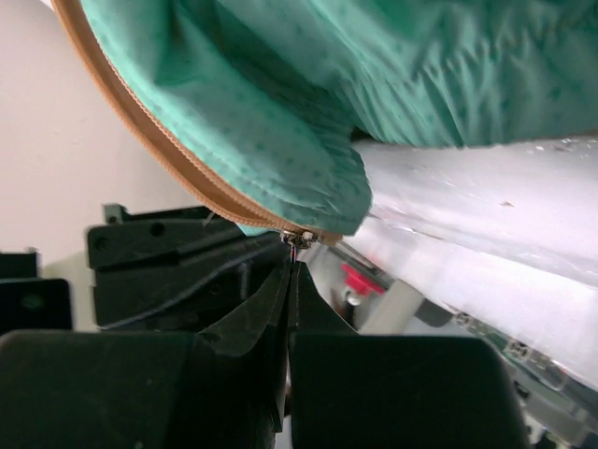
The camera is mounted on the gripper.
What is the true 3D distance from pixel [137, 240] to pixel [89, 93], in cm?
Answer:
57.1
What is the true 3D distance from pixel [432, 298] to pixel [552, 253], in cm?
Answer:
71.1
What is the true 3D distance from pixel [43, 78] to pixel [480, 274], in cm?
Answer:
71.8
